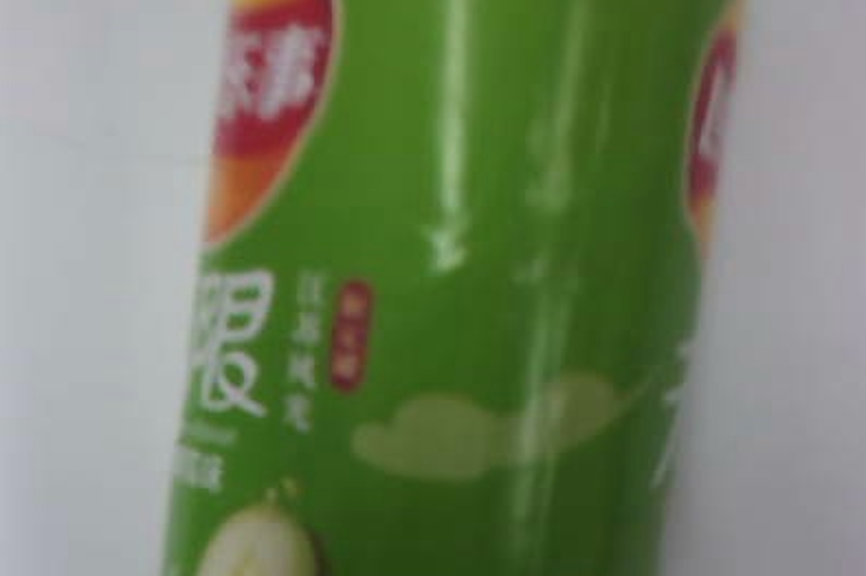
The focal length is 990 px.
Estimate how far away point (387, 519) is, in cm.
10.8
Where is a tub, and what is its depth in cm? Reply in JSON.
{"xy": [469, 335], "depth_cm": 10.6}
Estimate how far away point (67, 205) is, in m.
0.196
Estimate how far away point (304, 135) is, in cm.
11.0
